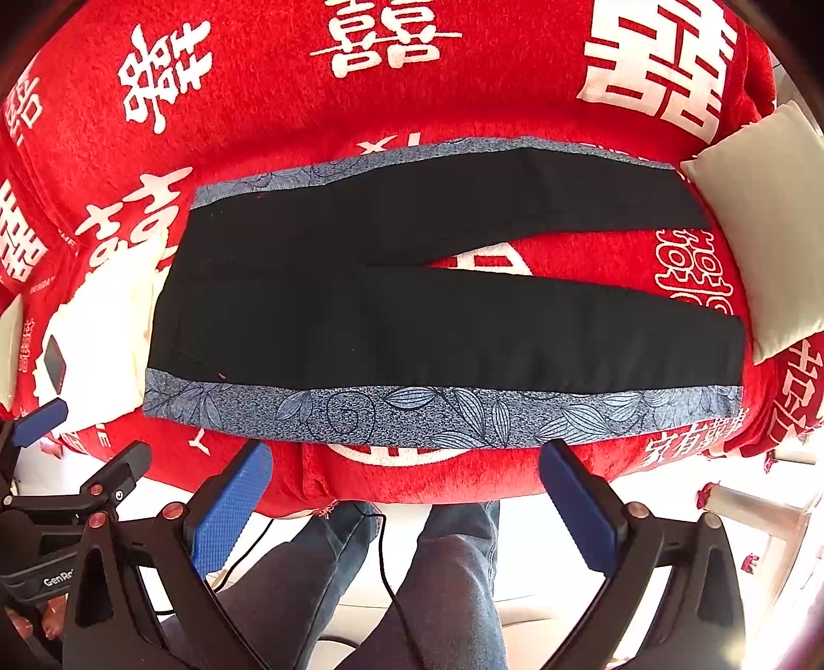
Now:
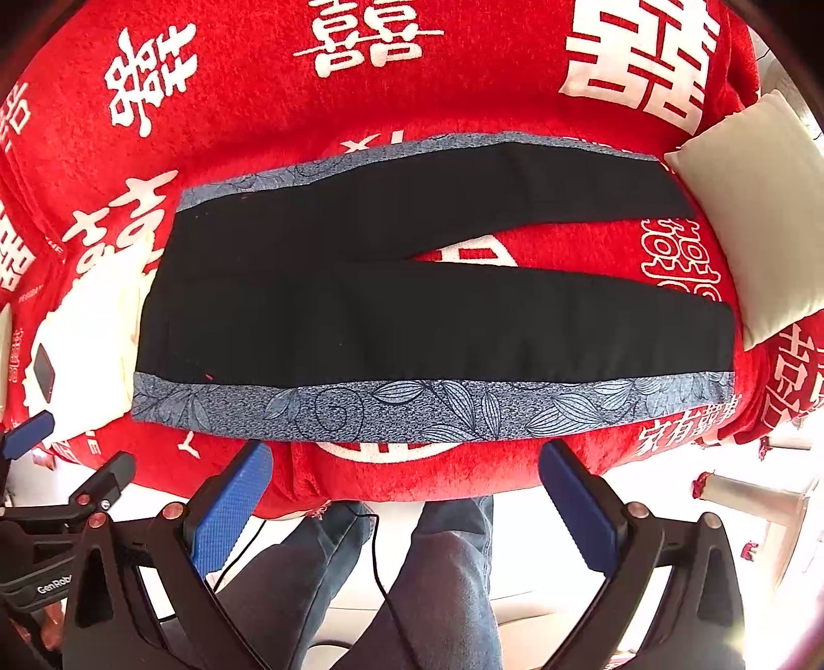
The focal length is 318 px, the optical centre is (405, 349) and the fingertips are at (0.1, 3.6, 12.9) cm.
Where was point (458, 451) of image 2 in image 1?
[466, 457]
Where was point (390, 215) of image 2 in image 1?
[405, 219]
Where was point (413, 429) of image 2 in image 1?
[424, 434]
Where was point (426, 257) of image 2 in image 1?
[441, 264]
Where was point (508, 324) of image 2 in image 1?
[520, 333]
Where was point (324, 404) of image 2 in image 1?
[336, 407]
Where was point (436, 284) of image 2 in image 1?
[449, 291]
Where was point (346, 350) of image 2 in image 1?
[357, 355]
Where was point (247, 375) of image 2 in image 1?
[259, 376]
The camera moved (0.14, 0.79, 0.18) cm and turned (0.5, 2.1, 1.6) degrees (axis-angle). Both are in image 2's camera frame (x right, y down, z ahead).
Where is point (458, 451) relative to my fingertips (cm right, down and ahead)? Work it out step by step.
Match in image 1: (466, 457)
Lens distortion: small
Corrected for the turn = (466, 457) rotated by (-0.5, -2.1, -1.6) degrees = (457, 458)
Parallax in y = 458 − 451 = 7 px, too small to triangulate
Estimated depth ≈ 30.4 cm
Right of the camera ≈ 5.2 cm
Down from the camera ≈ 10.2 cm
From the fingertips = (right, down, depth) − fingertips = (5.2, 10.2, 30.4) − (0.1, 3.6, 12.9) = (5.1, 6.6, 17.5) cm
Between the fingers? no
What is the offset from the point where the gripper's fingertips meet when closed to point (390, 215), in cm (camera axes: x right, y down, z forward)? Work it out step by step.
Match in image 1: (405, 219)
Lens distortion: small
Corrected for the turn = (405, 219) rotated by (-0.5, -2.1, -1.6) degrees = (390, 222)
Parallax in y = 222 − 215 = 7 px, too small to triangulate
Estimated depth ≈ 32.6 cm
Right of the camera ≈ -1.7 cm
Down from the camera ≈ -14.6 cm
From the fingertips = (right, down, depth) − fingertips = (-1.7, -14.6, 32.6) − (0.1, 3.6, 12.9) = (-1.8, -18.2, 19.7) cm
Between the fingers? no
